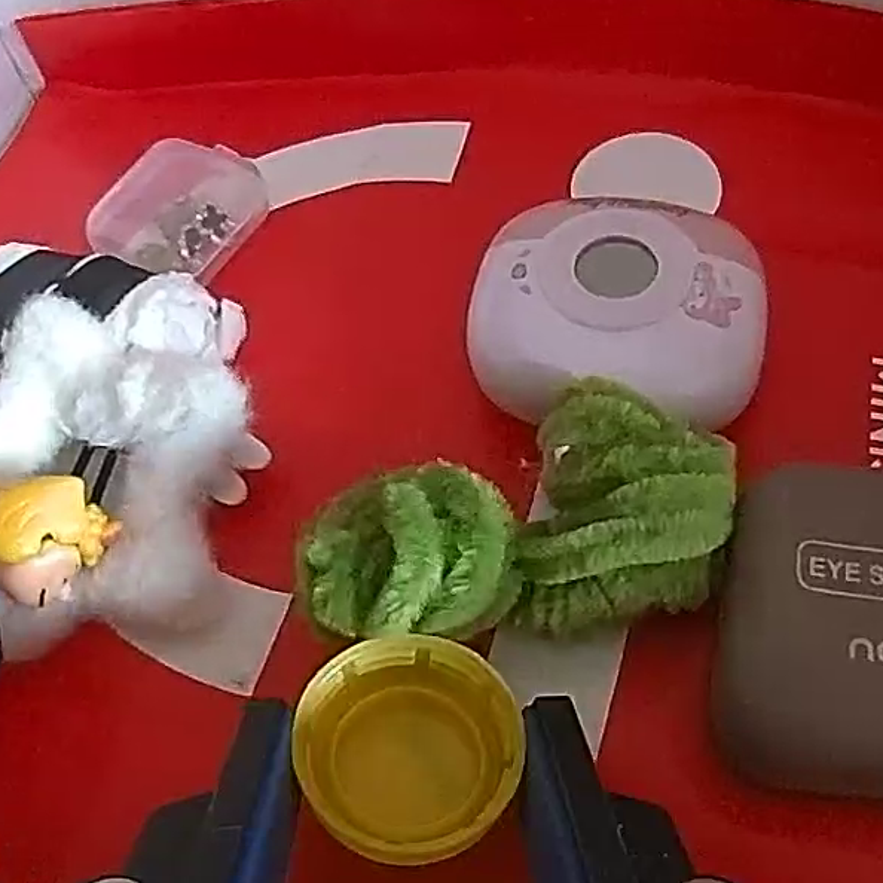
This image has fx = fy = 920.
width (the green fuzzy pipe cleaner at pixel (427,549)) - 3.1 cm.
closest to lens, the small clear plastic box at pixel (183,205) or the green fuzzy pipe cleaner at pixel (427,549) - The green fuzzy pipe cleaner.
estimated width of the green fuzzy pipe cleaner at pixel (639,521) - 2.6 cm.
